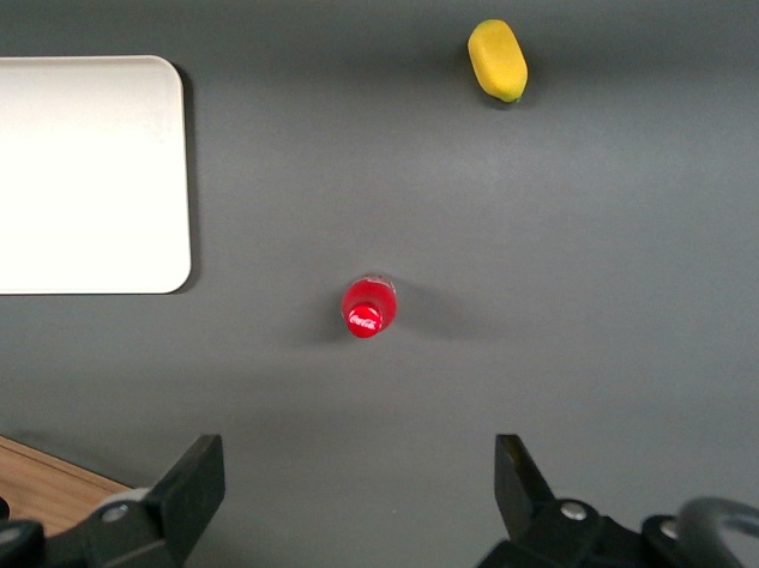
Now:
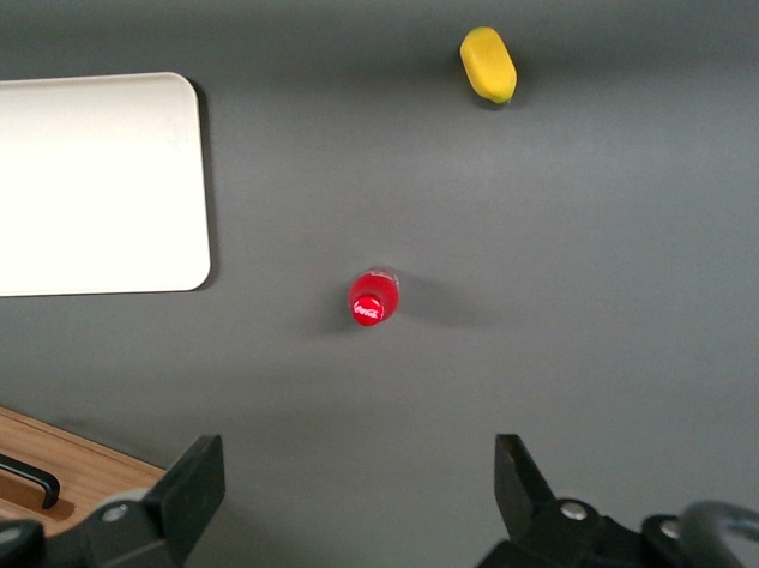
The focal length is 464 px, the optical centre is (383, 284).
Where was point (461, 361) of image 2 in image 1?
[459, 376]
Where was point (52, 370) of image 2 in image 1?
[10, 378]
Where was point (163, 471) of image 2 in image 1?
[132, 491]
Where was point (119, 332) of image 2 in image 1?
[87, 337]
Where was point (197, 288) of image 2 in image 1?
[175, 291]
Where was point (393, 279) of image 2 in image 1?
[391, 287]
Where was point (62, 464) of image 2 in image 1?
[16, 483]
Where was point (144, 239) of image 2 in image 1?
[118, 235]
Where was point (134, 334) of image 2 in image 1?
[105, 340]
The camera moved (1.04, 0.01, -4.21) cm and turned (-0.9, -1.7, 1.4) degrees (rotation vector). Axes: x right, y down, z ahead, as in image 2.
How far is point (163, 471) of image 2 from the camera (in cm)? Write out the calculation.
Match in image 1: (132, 491)
Lens distortion: small
With the camera's turn undone = (132, 491) rotated by (0.9, 1.7, -1.4) degrees = (156, 485)
Shift in y = 485 − 471 = 14 px
Pixels from centre = 485 − 284 = 201 px
Depth = (focal length × move down − pixels from centre × move ahead) ÷ shift = (464 × 0.01 − 201 × (-4.21)) ÷ 14 = (4.64 − (-846.21)) ÷ 14 = 850.85 ÷ 14 = 60.8 cm
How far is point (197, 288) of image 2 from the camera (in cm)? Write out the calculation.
Match in image 1: (175, 291)
Lens distortion: small
With the camera's turn undone = (175, 291) rotated by (0.9, 1.7, -1.4) degrees = (191, 289)
Shift in x = 191 − 197 = -6 px, too small to triangulate
Depth ≈ 58.8 cm
